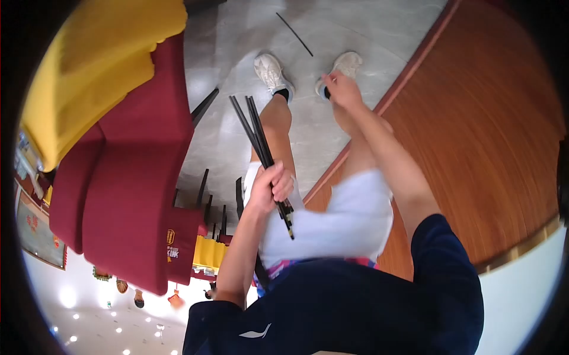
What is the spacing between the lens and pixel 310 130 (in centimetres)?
111.4

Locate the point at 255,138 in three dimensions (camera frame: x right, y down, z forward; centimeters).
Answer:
(-6.6, -7.6, 30.6)

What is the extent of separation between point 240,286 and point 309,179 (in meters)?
1.272

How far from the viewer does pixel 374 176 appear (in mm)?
388

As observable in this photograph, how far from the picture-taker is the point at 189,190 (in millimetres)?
1696

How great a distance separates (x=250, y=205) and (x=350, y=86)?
36.2cm

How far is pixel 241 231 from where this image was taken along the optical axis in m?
0.371

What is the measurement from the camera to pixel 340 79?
1.302 ft

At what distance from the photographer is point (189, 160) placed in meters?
1.340

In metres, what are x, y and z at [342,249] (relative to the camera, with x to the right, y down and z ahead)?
(0.123, 0.174, 0.435)

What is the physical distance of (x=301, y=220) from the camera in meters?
0.417

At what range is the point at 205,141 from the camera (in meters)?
1.163

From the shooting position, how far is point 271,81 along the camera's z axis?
0.706 meters

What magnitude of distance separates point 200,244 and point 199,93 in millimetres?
1411

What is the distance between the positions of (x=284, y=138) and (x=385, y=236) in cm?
39.0

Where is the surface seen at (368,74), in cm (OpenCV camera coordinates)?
(36.5, -53.0, 73.2)
